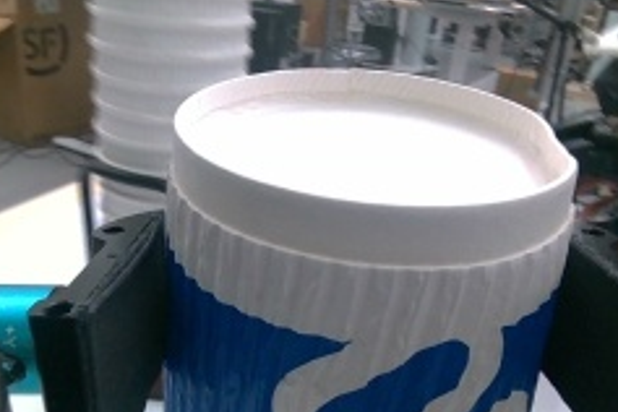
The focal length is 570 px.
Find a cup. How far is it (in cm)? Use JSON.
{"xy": [368, 324], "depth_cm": 6.5}
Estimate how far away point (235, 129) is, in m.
0.09
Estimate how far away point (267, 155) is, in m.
0.08
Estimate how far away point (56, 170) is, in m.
2.24
